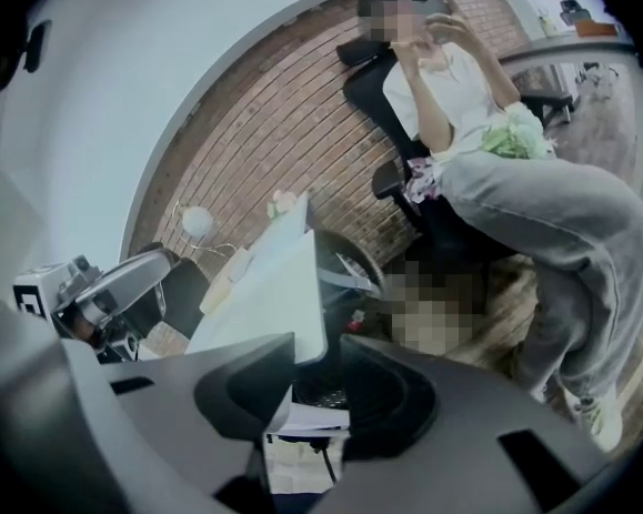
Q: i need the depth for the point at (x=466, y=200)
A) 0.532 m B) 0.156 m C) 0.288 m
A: C
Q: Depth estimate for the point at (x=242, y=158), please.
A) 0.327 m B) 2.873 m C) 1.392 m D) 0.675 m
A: D
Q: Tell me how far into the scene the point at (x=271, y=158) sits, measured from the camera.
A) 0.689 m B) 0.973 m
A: A
